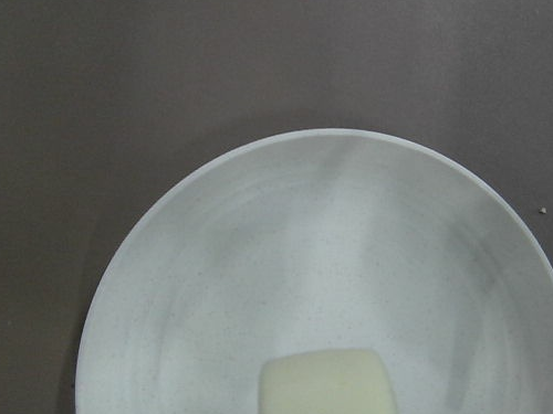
<question>please estimate depth for the spot at pixel column 72, row 311
I need it in cm.</question>
<answer>The camera depth at the spot at pixel column 72, row 311 is 22.4 centimetres.</answer>
<question>What distance separates the spot at pixel column 383, row 236 from the camera in cm?</question>
<answer>The camera is separated from the spot at pixel column 383, row 236 by 23.6 centimetres.</answer>
<question>Distance, the spot at pixel column 72, row 311 to the spot at pixel column 44, row 81 in cm?</question>
<answer>The actual distance between the spot at pixel column 72, row 311 and the spot at pixel column 44, row 81 is close to 10.3 centimetres.</answer>
<question>From where this photo was taken, how far away is the spot at pixel column 44, row 81 in cm?</question>
<answer>The range from the camera to the spot at pixel column 44, row 81 is 23.4 centimetres.</answer>
